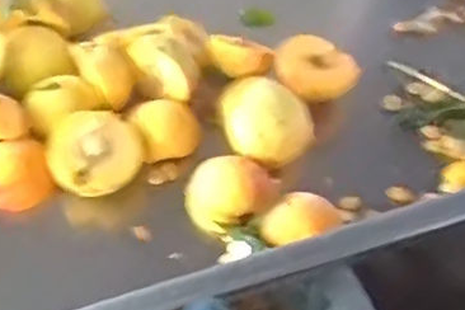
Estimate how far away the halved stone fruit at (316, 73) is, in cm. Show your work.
Opposite edges: (281, 42), (346, 93)
Physical size ≈ 6.8 cm
Size in the image = sqrt((346 - 281)^2 + (93 - 42)^2) = 83 px
Focal length ≈ 720 px
Distance from the camera = focal length * physical size / size in the image = 720 * 6.8 / 83 = 59.0 cm
